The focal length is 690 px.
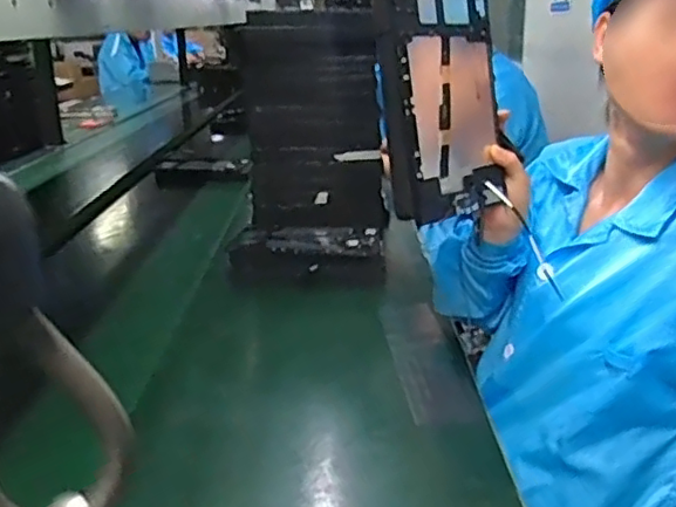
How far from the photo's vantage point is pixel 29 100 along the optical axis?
7.249ft

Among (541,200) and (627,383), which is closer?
(627,383)

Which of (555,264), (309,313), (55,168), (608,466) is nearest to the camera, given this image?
(608,466)

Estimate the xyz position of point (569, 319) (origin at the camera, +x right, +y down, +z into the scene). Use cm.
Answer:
(26.5, 7.5, 76.8)

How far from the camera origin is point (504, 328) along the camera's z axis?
2.885 ft

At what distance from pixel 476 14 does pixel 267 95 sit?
0.647m

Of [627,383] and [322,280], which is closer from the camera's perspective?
[627,383]

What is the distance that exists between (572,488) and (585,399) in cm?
10.4

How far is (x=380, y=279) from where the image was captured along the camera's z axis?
115.8 cm

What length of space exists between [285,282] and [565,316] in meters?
0.501

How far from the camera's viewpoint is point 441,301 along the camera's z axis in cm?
95.0

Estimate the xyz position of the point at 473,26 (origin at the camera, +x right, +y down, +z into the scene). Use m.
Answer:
(0.144, -0.241, 0.715)

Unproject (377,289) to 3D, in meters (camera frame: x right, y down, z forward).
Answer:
(0.067, 0.060, 1.143)

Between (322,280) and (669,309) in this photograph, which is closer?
(669,309)

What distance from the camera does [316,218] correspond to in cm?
133.9

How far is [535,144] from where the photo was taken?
170.2 centimetres

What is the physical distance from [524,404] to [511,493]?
0.186 meters

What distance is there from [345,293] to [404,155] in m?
0.502

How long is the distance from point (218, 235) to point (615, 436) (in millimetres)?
902

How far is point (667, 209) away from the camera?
2.309 feet

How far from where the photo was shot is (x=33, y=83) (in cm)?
222.5

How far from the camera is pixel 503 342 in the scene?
0.871m

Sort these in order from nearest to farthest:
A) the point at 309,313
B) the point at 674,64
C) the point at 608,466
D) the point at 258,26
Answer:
the point at 674,64
the point at 608,466
the point at 309,313
the point at 258,26
